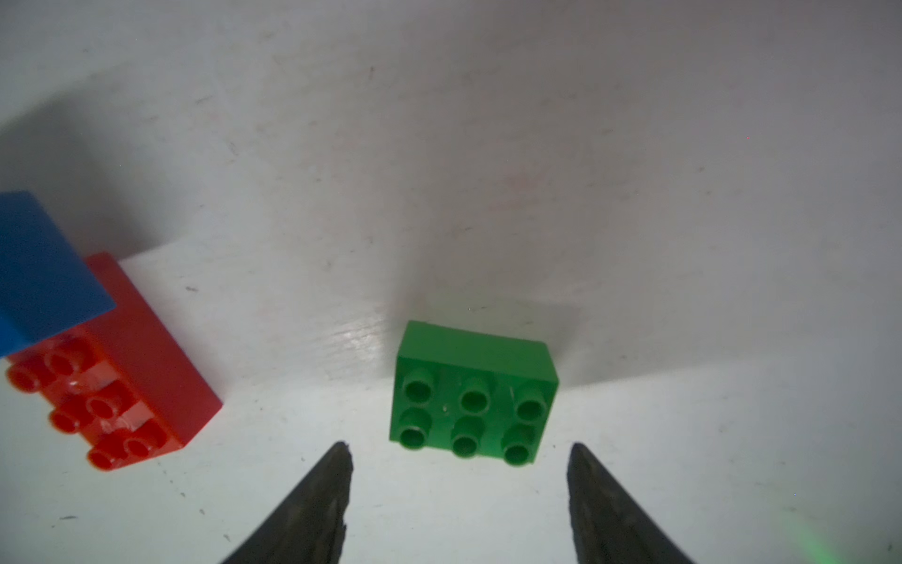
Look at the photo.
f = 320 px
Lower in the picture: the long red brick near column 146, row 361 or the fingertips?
the fingertips

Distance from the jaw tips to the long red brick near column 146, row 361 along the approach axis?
0.019 meters

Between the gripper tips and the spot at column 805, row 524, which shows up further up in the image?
the gripper tips

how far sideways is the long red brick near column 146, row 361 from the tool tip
left 0.103 meters

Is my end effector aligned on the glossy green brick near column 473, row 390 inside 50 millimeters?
yes

